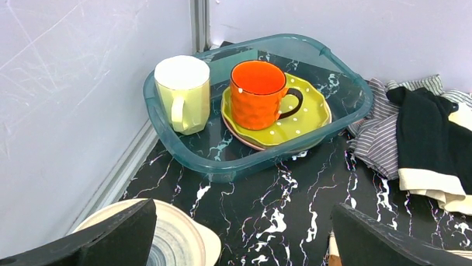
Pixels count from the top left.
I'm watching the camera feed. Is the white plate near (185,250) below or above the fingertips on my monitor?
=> below
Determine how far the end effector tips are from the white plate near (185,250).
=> about 28.4 centimetres
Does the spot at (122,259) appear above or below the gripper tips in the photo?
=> below
